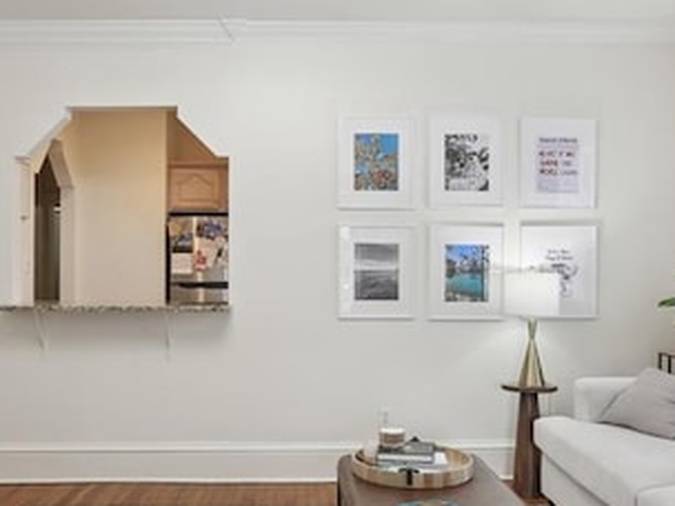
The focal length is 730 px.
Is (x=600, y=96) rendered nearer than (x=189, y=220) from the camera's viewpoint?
Yes

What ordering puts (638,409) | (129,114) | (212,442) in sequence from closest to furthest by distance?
(638,409) → (212,442) → (129,114)

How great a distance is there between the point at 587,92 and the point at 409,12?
124 centimetres

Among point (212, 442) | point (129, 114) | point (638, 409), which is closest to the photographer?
point (638, 409)

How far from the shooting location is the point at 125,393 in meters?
4.43

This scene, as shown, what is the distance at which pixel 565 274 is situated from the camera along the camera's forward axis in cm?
455

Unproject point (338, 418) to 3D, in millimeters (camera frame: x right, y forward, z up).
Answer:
(4, 4468, -1014)

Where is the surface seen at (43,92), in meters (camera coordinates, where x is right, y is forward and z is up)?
(-1.80, 4.46, 0.98)

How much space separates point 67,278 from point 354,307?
2776mm

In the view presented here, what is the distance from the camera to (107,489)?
4.20m

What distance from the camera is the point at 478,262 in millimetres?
4526

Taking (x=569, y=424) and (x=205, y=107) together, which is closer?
(x=569, y=424)

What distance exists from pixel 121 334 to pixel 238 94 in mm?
1634

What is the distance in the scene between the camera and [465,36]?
14.9 feet

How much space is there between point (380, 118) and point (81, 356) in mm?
2335

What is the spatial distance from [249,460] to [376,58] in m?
2.57

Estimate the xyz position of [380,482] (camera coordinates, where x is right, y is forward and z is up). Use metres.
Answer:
(0.16, 2.66, -0.84)

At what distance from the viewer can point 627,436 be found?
11.3 ft

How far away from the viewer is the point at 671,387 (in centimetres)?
357

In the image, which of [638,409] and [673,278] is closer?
[638,409]

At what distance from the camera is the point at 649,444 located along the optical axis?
3.28 meters

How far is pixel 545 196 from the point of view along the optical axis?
15.0ft

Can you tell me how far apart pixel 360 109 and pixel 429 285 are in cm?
115
